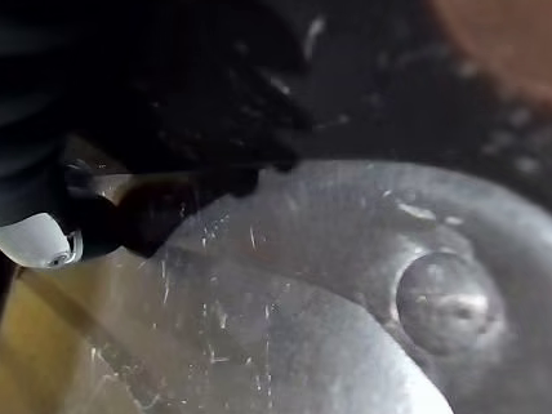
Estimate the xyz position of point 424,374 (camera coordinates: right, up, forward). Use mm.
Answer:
(27, -31, 77)

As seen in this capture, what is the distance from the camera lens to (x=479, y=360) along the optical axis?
0.241 feet

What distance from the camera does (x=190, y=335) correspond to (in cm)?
9.5

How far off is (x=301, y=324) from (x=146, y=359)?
0.044m

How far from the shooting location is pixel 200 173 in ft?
0.322

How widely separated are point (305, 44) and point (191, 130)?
3.0 cm

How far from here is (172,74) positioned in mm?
86

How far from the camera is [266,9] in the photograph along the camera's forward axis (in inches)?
3.06

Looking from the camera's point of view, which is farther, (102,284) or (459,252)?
(102,284)

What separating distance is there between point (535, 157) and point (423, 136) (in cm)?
1.6

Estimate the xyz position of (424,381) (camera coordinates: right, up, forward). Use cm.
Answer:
(2.7, -3.2, 7.7)

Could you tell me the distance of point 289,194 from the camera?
0.089 metres

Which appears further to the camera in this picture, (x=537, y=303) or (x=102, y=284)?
(x=102, y=284)

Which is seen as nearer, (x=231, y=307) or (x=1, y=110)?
(x=1, y=110)

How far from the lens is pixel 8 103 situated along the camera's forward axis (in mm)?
61

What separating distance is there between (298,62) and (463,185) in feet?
0.118

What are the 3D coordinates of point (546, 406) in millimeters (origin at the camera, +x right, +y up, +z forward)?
(42, -32, 68)

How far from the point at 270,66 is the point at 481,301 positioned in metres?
0.056

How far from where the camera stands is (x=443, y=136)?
0.075m

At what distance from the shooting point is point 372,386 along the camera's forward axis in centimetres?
7.9

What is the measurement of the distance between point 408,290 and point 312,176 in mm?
29
